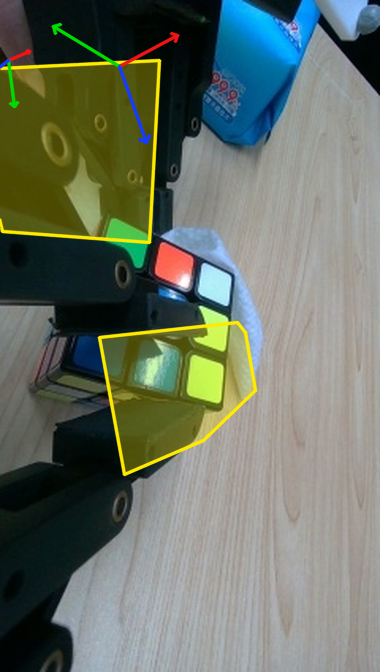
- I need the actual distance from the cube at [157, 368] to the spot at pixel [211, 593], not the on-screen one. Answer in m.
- 0.130 m.
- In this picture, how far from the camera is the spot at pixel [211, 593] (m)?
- 0.159 m.
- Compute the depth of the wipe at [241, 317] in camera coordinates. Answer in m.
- 0.176 m.
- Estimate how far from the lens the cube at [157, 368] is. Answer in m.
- 0.092 m.
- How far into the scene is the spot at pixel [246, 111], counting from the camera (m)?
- 0.226 m.
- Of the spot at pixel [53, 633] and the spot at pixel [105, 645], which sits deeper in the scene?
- The spot at pixel [105, 645].
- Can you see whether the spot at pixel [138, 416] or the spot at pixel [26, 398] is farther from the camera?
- The spot at pixel [26, 398].
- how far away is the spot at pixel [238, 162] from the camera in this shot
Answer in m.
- 0.253 m.
